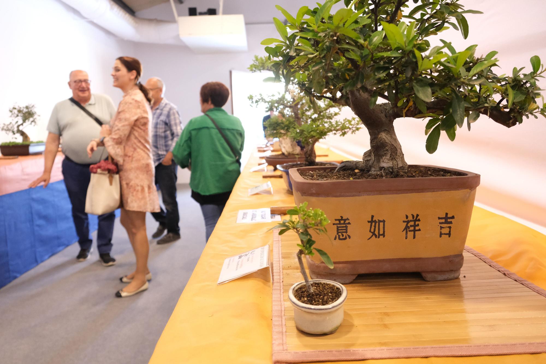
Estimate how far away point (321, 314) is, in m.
0.53
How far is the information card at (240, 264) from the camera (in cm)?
80.2
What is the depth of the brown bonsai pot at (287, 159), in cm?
199.5
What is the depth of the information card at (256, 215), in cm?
124.4
